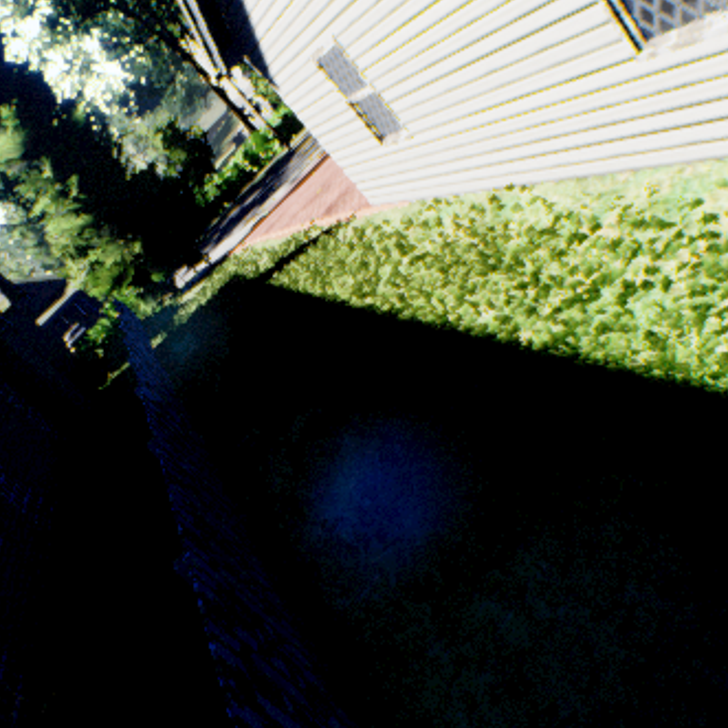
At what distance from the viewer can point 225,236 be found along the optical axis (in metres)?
37.1

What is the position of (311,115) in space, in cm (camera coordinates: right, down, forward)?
(-90, -391, 1139)

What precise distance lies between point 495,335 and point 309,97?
652cm

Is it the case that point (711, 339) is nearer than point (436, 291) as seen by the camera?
Yes

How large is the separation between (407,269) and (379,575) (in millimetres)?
4615

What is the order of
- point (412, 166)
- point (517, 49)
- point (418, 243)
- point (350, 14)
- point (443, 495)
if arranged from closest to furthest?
1. point (443, 495)
2. point (517, 49)
3. point (350, 14)
4. point (418, 243)
5. point (412, 166)

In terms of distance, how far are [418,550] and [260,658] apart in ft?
4.89

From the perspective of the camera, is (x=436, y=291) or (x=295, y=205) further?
(x=295, y=205)

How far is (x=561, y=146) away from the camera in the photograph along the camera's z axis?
23.9ft

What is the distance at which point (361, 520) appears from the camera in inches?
212

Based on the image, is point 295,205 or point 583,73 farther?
point 295,205

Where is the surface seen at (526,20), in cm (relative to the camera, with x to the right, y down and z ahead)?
(129, -282, 626)

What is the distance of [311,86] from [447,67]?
11.4 ft

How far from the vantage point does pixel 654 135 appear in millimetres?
6260

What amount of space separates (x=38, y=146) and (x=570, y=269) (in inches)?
1017

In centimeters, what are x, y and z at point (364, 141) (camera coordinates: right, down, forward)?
(-7, -325, 1069)

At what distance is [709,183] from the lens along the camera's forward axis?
229 inches

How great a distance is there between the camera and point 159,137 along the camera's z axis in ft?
142

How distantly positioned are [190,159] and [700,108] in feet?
137

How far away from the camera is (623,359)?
4.83 meters

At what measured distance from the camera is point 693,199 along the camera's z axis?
19.0 ft

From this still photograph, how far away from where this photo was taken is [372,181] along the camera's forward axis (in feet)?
38.4

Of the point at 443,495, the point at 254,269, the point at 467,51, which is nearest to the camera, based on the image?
the point at 443,495
